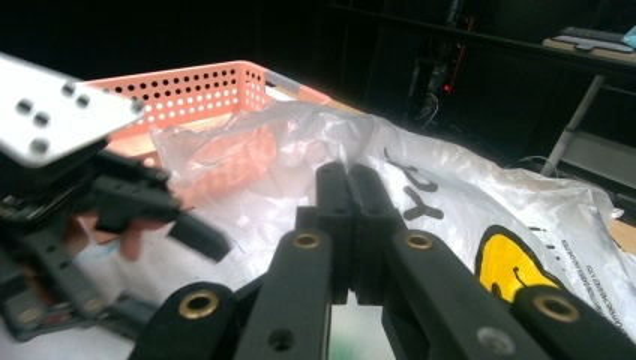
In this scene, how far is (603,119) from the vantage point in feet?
4.18

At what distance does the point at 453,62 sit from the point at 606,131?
85.4cm

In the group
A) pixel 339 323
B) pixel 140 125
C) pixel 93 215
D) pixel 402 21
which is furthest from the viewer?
pixel 402 21

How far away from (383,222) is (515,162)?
5.892ft

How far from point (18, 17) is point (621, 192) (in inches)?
78.98

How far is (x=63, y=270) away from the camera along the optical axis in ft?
0.49

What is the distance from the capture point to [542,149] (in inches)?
57.79

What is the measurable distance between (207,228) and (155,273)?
95 millimetres

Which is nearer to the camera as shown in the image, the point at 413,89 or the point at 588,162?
the point at 588,162

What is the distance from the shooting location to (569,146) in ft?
4.51

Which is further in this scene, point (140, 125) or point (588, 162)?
point (588, 162)

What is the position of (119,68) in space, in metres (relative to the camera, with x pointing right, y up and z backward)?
(-0.549, 0.309, -0.897)

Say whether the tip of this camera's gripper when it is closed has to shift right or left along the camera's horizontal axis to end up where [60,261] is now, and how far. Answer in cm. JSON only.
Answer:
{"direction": "left", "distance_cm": 12.8}

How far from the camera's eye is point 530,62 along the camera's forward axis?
1.49 meters

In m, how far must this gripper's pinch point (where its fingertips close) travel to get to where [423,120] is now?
1.91

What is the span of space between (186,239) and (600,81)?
158.6 centimetres

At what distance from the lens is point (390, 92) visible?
5.840 feet

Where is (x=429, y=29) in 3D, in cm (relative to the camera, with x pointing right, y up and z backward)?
(36.8, 49.4, -106.6)

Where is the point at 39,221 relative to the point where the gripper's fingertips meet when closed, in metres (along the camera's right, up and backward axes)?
(-0.142, -0.013, -0.043)

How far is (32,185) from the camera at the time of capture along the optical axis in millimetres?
156

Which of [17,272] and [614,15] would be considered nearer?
[17,272]

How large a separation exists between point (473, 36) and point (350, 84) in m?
0.74

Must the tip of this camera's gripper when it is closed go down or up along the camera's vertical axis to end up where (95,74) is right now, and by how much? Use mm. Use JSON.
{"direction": "up", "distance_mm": 288}

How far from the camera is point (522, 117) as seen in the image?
1545 millimetres

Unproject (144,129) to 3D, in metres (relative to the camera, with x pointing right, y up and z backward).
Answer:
(-0.243, 0.070, -0.457)

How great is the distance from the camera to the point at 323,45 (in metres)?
1.42

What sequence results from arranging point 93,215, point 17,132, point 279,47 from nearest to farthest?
point 17,132 < point 93,215 < point 279,47
